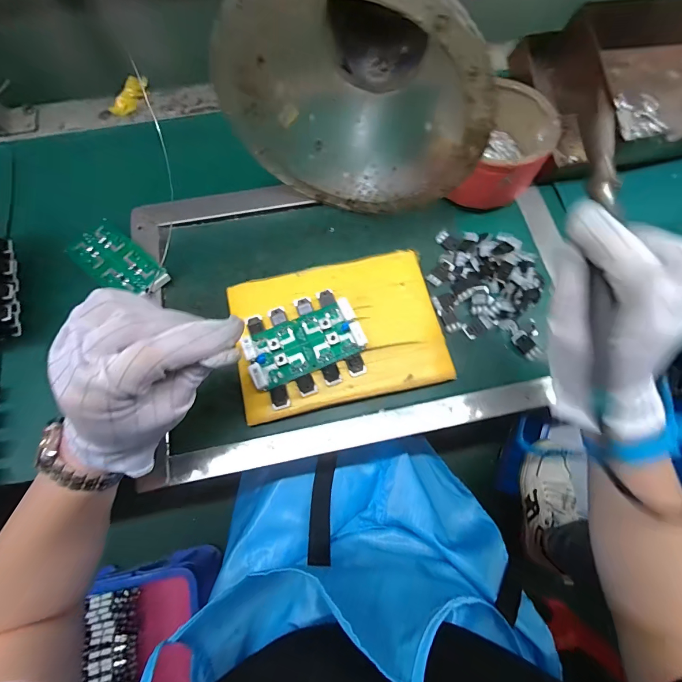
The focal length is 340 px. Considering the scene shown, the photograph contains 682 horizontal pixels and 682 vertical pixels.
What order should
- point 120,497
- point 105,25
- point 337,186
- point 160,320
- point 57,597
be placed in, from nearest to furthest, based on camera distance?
point 160,320
point 57,597
point 337,186
point 105,25
point 120,497

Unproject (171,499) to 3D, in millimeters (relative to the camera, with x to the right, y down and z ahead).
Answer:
(-526, 492, 1057)

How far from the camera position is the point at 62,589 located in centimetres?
26.8

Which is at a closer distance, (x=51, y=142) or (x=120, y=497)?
(x=51, y=142)

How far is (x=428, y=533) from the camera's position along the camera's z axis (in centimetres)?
39.1

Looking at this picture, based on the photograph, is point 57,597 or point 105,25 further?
point 105,25

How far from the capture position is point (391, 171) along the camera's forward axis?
353mm

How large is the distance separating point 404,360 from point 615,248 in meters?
0.176

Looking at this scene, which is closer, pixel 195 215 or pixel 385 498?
pixel 195 215

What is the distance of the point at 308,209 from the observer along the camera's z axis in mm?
393

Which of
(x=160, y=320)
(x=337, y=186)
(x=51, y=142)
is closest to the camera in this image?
(x=160, y=320)

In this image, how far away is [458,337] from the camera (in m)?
0.343

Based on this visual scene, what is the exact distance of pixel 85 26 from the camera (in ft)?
1.951

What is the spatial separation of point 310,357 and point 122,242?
9.31 inches

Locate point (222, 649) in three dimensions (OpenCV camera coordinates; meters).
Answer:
(-0.103, 0.268, 0.297)

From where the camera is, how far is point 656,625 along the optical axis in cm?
25.0

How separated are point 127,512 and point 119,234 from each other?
92.7 cm

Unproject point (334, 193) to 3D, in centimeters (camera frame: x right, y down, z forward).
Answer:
(-0.7, -16.0, 36.8)

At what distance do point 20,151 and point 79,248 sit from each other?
0.183 m

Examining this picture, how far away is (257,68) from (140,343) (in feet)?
0.765

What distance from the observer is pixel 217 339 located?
0.204 metres

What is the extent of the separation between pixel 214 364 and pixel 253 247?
0.690 ft

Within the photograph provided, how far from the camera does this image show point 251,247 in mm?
374
